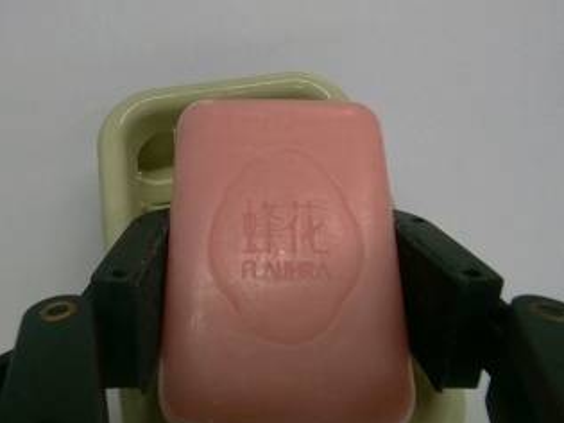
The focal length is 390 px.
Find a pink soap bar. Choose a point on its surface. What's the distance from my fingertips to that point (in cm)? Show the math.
Where the fingertips would meet: at (269, 237), depth ≈ 11.2 cm
Pink soap bar: at (285, 355), depth ≈ 7.3 cm
Forward = object depth − fingertip depth = 7.3 − 11.2 = -3.9 cm
Right of the fingertips ≈ -0.1 cm
Down from the fingertips ≈ 2.0 cm
Straight-line distance = √(forward² + right² + down²) = √((-3.9)² + (-0.1)² + 2.0²) = 4.4 cm
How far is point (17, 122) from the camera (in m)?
0.155
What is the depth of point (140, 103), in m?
0.125
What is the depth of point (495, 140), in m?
0.164
